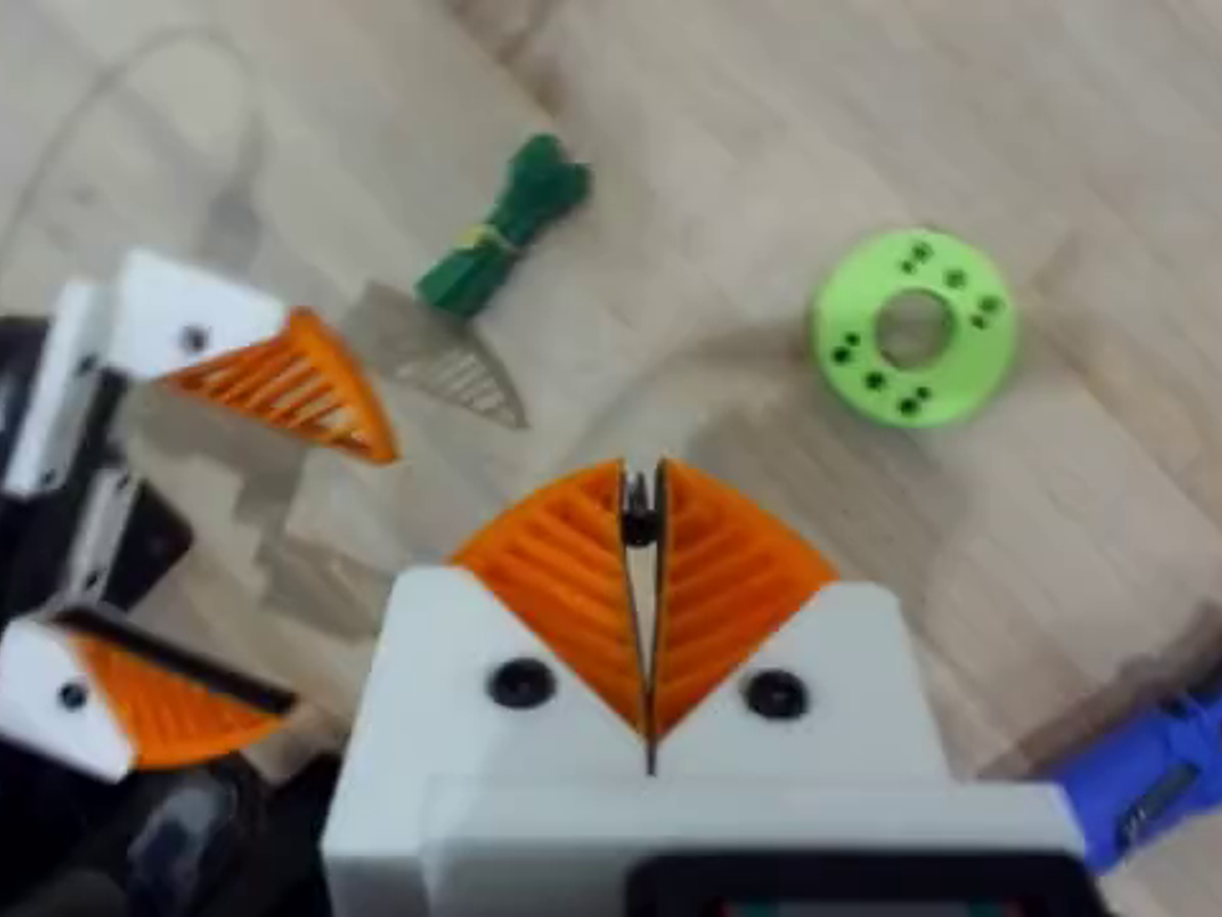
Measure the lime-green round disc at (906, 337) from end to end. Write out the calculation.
Actual size ≈ 8.8 cm
Edge pixels: (845, 399), (987, 257)
Size in pixels = √((987 - 845)² + (399 - 257)²) = 201 px
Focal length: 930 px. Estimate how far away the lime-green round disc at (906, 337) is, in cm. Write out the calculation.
Distance = focal length · actual size / size in pixels = 930 · 8.8 / 201 = 40.7 cm
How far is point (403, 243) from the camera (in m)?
0.464
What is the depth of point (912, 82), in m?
0.430
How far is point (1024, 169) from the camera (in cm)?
42.9
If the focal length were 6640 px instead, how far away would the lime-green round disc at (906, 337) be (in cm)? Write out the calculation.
Distance = focal length · actual size / size in pixels = 6640 · 8.8 / 201 = 290.7 cm
